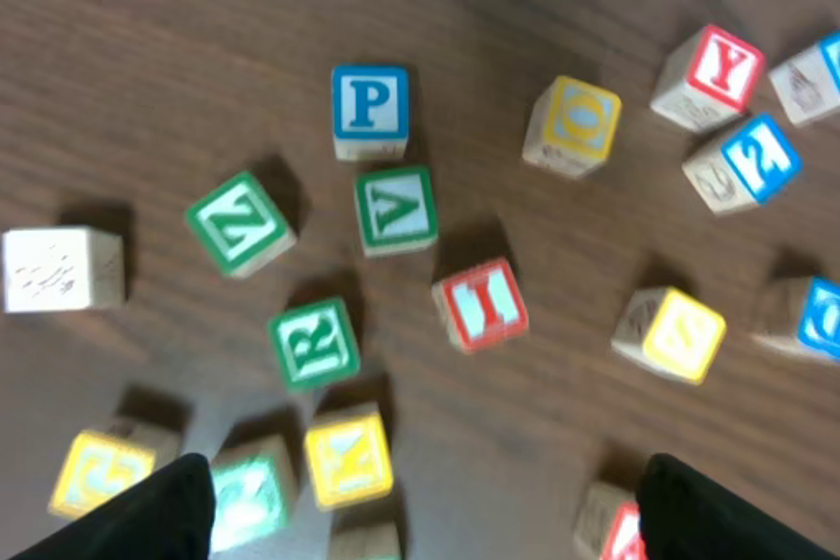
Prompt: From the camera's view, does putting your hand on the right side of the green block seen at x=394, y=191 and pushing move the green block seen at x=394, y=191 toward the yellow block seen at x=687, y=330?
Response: no

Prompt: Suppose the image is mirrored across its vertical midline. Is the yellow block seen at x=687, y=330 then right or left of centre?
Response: left

